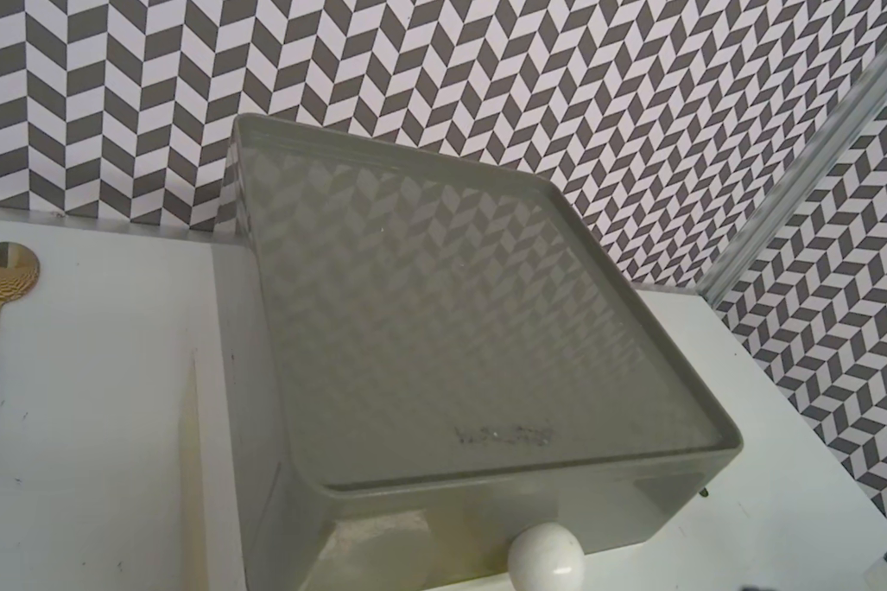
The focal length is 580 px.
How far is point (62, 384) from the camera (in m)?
0.390
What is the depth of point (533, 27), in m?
0.562
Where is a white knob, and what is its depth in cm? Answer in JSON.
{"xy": [544, 554], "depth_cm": 21.1}
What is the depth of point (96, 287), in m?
0.457
